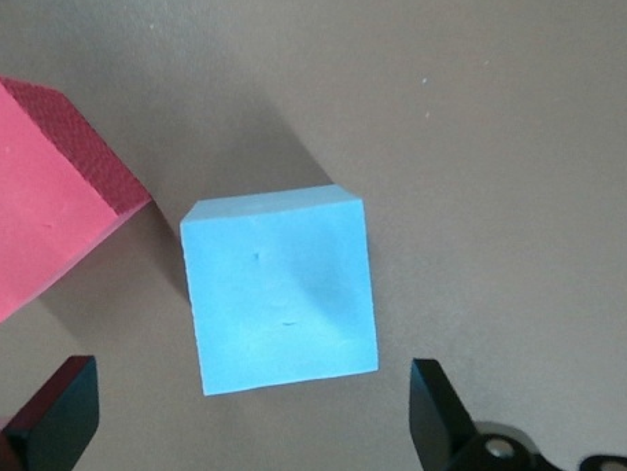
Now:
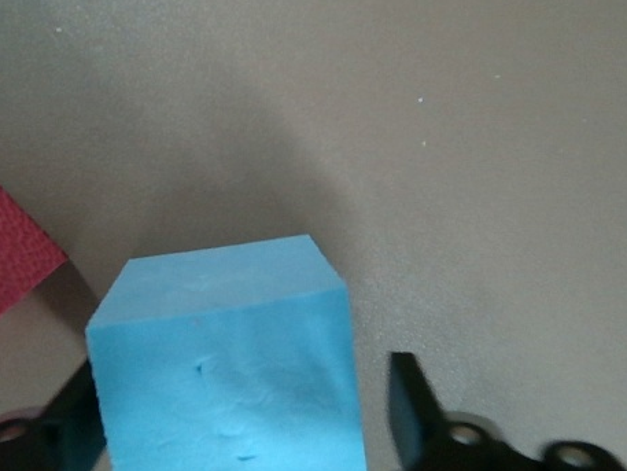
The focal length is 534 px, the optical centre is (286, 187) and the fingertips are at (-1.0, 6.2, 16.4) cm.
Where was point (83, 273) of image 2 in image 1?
[162, 211]
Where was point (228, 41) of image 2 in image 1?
[276, 35]
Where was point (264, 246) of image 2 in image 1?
[300, 190]
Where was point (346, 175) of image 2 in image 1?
[365, 138]
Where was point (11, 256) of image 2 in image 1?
[120, 185]
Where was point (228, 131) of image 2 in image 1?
[275, 104]
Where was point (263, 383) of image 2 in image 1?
[302, 269]
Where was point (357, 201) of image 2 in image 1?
[373, 159]
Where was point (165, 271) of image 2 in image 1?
[227, 202]
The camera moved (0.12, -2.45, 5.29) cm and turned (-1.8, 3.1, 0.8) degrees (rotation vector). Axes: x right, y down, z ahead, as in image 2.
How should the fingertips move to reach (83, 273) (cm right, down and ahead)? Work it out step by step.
Match in image 1: (162, 211)
Lens distortion: small
With the camera's turn undone = (162, 211) rotated by (1.8, -3.1, -0.8) degrees = (132, 196)
Parallax in y = 196 - 273 = -77 px
Pixels from centre = 196 - 187 = 9 px
Depth = (focal length × move down - pixels from centre × move ahead) / parallax = (534 × (-2.45) - 9 × 5.29) / (-77) = (-1308.3 - 47.61) / (-77) = -1355.91 / (-77) = 17.6 cm
Right of the camera = (x - centre x) × depth / focal length = (83 - 286) × 17.6 / 534 = -6.7 cm
Down from the camera = (y - centre y) × depth / focal length = (273 - 187) × 17.6 / 534 = 2.8 cm
Offset = (right, down, depth) - fingertips = (-6.7, 2.8, 17.6) - (-1.0, 6.2, 16.4) = (-5.7, -3.4, 1.2) cm
Between the fingers? no
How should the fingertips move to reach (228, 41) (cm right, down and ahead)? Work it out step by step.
Match in image 1: (276, 35)
Lens distortion: small
With the camera's turn undone = (276, 35) rotated by (1.8, -3.1, -0.8) degrees = (245, 17)
Parallax in y = 17 - 41 = -24 px
Pixels from centre = 17 - 187 = -170 px
Depth = (focal length × move down - pixels from centre × move ahead) / parallax = (534 × (-2.45) - (-170) × 5.29) / (-24) = (-1308.3 - (-899.3)) / (-24) = -409 / (-24) = 17.0 cm
Right of the camera = (x - centre x) × depth / focal length = (228 - 286) × 17.0 / 534 = -1.8 cm
Down from the camera = (y - centre y) × depth / focal length = (41 - 187) × 17.0 / 534 = -4.6 cm
Offset = (right, down, depth) - fingertips = (-1.8, -4.6, 17.0) - (-1.0, 6.2, 16.4) = (-0.8, -10.8, 0.6) cm
Between the fingers? no
